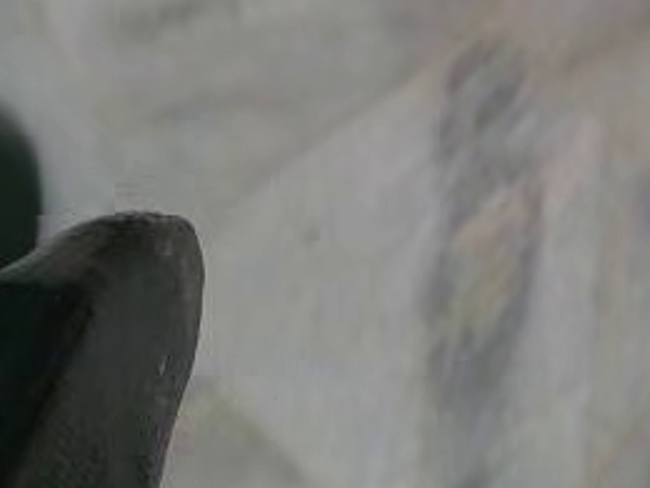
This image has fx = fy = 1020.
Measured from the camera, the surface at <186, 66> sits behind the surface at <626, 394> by 163 millimeters.
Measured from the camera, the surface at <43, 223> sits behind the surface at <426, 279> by 121 millimeters.
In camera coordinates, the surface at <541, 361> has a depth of 688 millimeters.
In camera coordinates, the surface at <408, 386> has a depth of 716 millimeters.
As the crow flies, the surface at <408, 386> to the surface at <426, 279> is 76 millimeters.
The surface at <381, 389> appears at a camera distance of 723 millimeters.
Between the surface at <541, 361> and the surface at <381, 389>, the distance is 115 millimeters.
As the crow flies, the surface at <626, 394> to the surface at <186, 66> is 429 millimeters.
